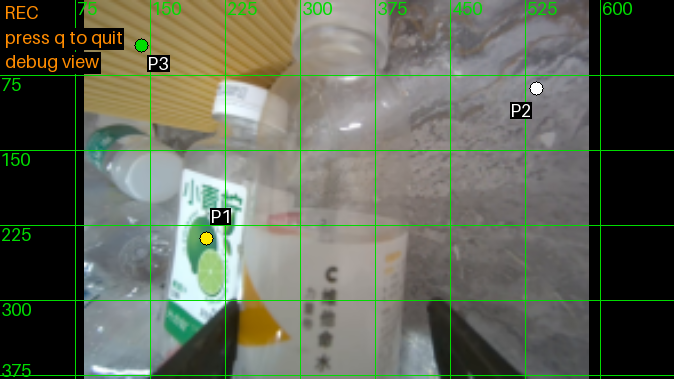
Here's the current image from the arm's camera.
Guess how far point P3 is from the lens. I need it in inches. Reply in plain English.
Roughly 3.6 in from the viewpoint.

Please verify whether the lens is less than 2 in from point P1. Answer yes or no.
No.

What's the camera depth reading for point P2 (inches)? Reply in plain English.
It's roughly 3.7 in from the lens.

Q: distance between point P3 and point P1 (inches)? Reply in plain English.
Just about 3.5 in.

